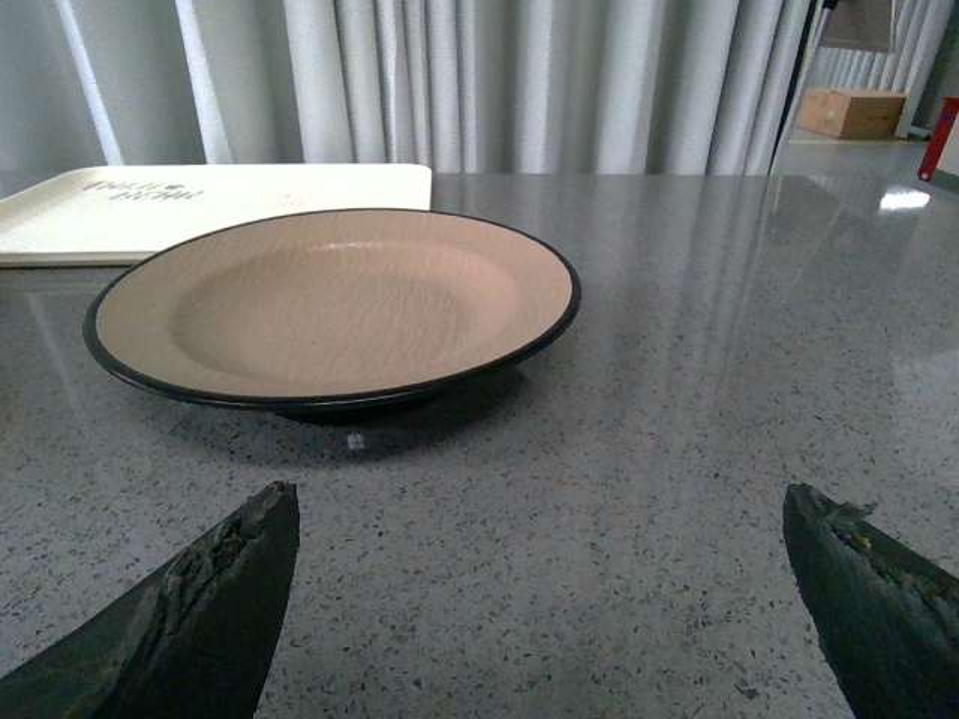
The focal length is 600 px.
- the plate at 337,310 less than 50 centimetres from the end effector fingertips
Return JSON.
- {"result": true}
